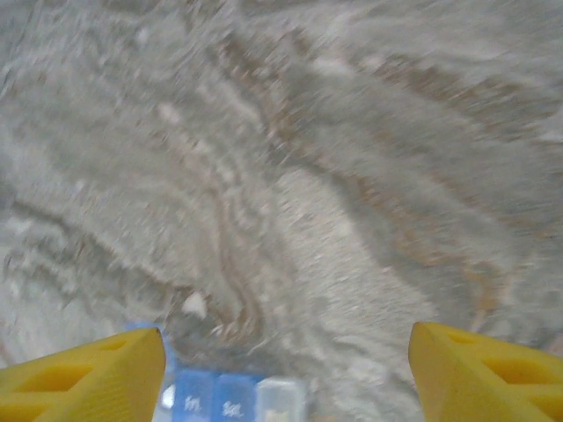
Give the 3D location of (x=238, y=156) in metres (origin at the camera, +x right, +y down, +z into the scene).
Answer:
(-0.037, -0.046, 0.287)

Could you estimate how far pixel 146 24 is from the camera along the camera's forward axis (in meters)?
0.368

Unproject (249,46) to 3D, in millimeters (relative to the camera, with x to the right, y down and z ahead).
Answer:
(-31, -152, 314)

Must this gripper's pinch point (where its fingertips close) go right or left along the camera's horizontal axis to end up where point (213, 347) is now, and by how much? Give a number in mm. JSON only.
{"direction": "left", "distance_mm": 52}

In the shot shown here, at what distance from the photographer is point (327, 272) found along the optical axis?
0.239 metres

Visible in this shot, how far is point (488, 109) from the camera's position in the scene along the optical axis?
0.766 feet

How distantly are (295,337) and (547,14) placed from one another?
28.4 centimetres

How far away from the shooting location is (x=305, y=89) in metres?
0.284

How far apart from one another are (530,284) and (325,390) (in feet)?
0.459

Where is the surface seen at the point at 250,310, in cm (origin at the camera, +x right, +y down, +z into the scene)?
(-2.4, 7.2, 24.9)

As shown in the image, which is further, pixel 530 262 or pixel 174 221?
pixel 174 221

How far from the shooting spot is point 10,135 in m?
0.391

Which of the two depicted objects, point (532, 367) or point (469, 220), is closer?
point (532, 367)

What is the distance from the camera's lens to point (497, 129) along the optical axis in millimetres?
228

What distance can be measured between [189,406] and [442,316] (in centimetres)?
17.1

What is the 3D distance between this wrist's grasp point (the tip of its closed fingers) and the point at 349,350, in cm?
14.6

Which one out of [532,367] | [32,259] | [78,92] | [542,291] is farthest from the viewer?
[78,92]

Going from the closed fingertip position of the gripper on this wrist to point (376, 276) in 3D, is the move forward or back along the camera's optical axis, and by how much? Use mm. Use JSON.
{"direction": "forward", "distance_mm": 135}

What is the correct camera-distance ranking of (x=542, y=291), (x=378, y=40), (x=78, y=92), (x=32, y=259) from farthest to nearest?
(x=78, y=92), (x=32, y=259), (x=378, y=40), (x=542, y=291)

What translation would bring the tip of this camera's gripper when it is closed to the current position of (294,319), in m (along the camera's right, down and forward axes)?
(0.007, 0.040, 0.145)

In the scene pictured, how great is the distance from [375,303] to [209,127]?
0.659ft

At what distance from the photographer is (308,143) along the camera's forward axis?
0.885 ft

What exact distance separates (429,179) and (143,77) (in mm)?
291

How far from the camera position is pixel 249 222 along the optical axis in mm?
268

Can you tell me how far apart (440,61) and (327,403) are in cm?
25.4

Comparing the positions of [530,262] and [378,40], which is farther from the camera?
[378,40]

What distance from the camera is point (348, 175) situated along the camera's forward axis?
9.95 inches
